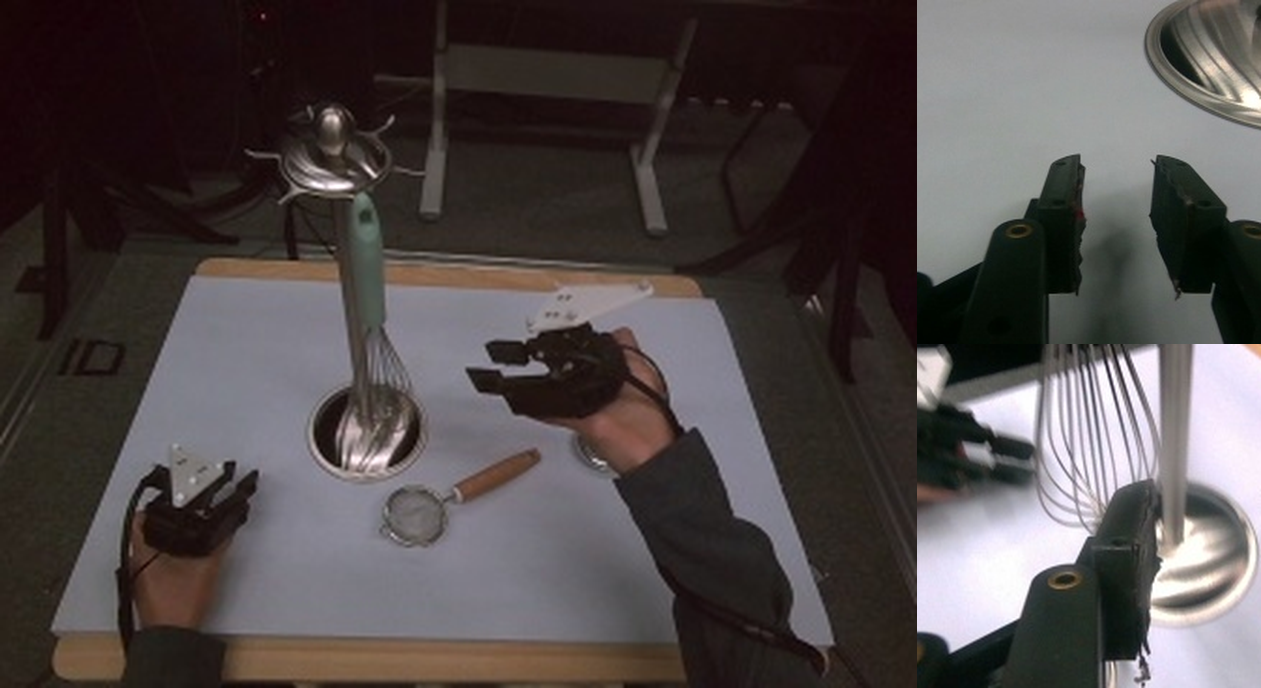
Between the straight silver metal pole at (1176, 404) and the surface at (1000, 537), what's the distance? Tell me briefly.
Answer:
roughly 229 mm
Between the surface at (1191, 585) and the surface at (1067, 668), what's the distance? Tell me briefly.
Answer:
roughly 290 mm
Between the surface at (1024, 647) and the surface at (1103, 481), what's the distance? Tell me briefly.
Answer:
roughly 361 mm
Between the surface at (981, 662) and the surface at (1213, 344), what's the distance? Tell me briefly.
Answer:
roughly 563 mm
Along the camera's optical axis, how much farther is the straight silver metal pole at (1176, 404) than the surface at (1067, 668)? Tell me briefly.
Answer:
166 mm, approximately.
From where this photo was taken, how far away is the surface at (1024, 647)? Tell me briefly.
Answer:
Looks like 58 mm.
Could you estimate how far the surface at (1103, 481) is from the camera? Tell me briefly.
Answer:
414 mm, roughly.
